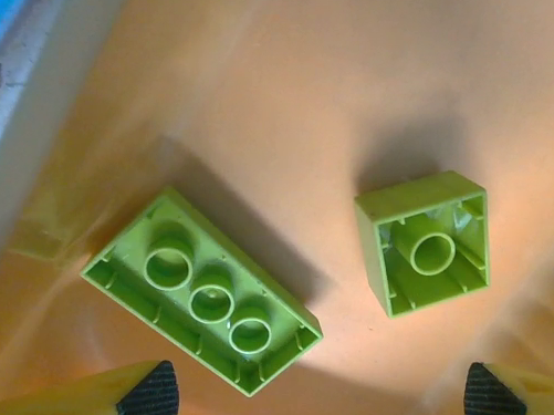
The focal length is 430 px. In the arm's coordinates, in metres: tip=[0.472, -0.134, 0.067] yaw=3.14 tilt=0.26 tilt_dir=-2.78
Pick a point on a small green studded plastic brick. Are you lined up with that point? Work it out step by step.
Small green studded plastic brick: pixel (171, 268)
Going straight down, the gripper lands at: (289, 290)
Offset right in the picture: about -0.032 m
Offset up in the picture: about 0.011 m
Picture right, in the arm's axes = (cos(yaw), sin(yaw)) = (cos(3.14), sin(3.14)) = (-1.000, 0.002)
Picture up, in the arm's axes = (-sin(yaw), cos(yaw)) = (-0.002, -1.000)
Move = offset right * picture right + offset up * picture up = -0.032 * (-1.000, 0.002) + 0.011 * (-0.002, -1.000) = (0.032, -0.011) m
Goal = tip + move = (0.472, -0.134) + (0.032, -0.011) = (0.504, -0.145) m
Distance to move = sqrt(0.032^2 + (-0.011)^2) = 0.034 m
Lined up (within 0.02 m)? 0.034 >= 0.02, so no
